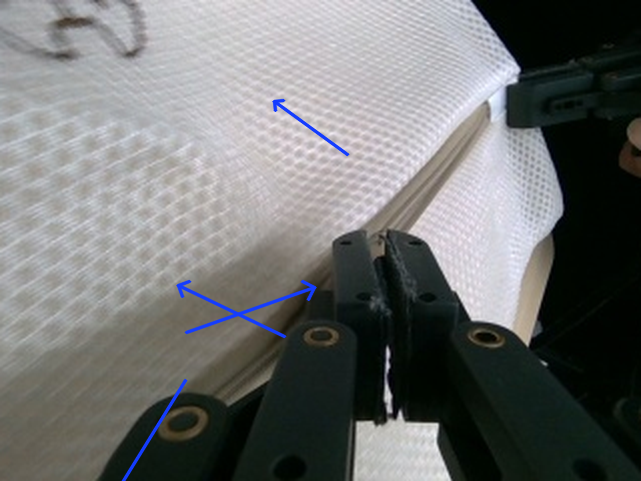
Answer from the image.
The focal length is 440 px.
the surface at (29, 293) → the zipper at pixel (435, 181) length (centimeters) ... 15
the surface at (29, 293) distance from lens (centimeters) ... 8
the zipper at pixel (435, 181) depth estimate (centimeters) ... 18
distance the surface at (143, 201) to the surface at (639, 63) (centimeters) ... 23
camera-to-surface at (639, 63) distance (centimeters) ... 19
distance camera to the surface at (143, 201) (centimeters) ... 9
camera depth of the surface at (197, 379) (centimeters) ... 9
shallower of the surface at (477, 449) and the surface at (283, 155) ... surface at (477, 449)
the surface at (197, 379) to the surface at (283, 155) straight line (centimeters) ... 8
